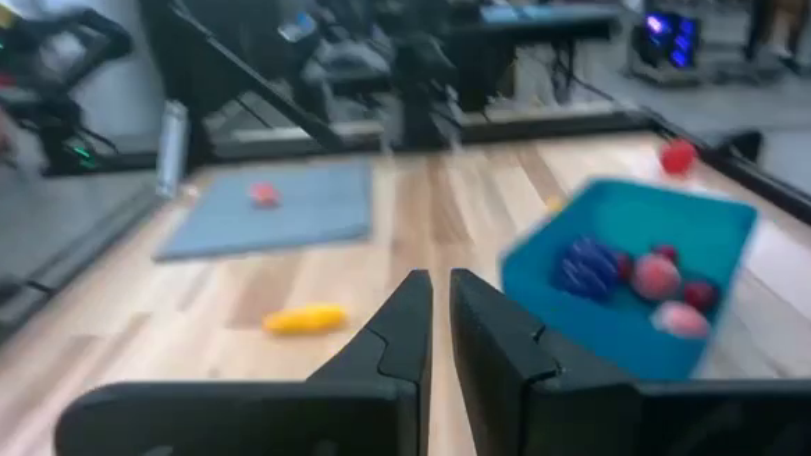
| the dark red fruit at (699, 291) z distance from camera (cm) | 33.1 |
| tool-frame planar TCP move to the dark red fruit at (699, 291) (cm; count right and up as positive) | 21.4, -11.9 |
